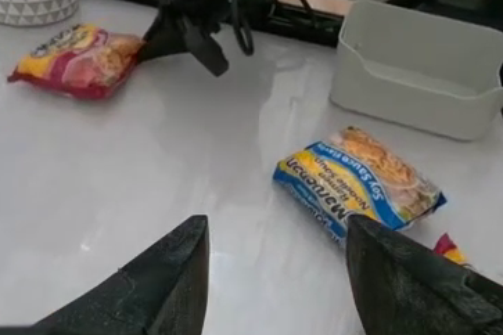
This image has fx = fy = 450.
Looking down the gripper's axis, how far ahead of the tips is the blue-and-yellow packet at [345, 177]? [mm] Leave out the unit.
283
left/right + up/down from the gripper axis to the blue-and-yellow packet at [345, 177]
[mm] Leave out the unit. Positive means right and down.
(+84, +96)
